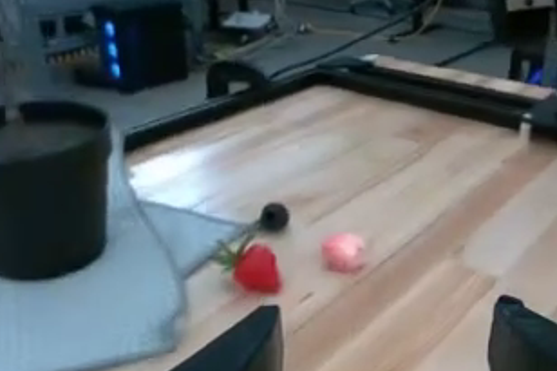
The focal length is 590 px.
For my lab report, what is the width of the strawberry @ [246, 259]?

4.1 cm

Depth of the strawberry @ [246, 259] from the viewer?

40.8 cm

